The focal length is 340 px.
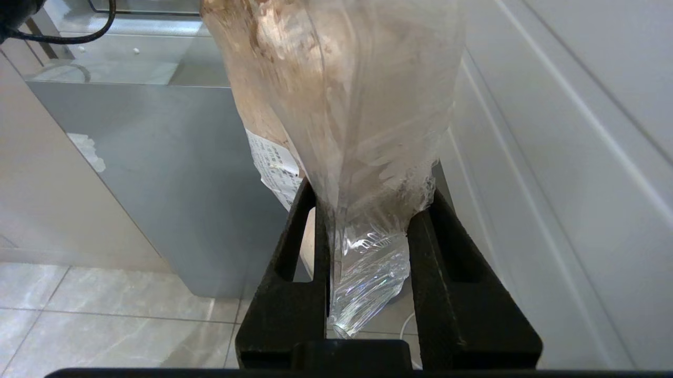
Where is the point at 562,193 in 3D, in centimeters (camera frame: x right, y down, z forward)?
(11.9, 0.2, 18.0)

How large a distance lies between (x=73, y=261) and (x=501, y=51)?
4.432ft

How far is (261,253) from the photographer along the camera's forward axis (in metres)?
0.859

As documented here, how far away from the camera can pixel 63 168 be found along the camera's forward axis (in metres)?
0.764

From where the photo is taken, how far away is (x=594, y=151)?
0.524 feet

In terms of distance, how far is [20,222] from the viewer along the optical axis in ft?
3.075

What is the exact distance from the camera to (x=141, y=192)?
0.682m

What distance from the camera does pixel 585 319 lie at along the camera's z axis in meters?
0.162

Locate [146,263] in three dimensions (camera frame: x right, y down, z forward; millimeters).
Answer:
(-621, 240, 1094)

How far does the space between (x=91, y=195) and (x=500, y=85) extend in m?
0.944

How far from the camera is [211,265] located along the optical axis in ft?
3.011

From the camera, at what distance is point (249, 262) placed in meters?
0.896

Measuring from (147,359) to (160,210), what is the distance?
528mm

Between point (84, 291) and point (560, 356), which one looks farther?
point (84, 291)

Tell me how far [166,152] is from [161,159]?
0.076 ft

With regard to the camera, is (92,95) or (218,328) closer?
(92,95)

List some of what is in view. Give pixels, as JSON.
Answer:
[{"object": "printed white label", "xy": [273, 168]}]

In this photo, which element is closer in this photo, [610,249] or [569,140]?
[610,249]
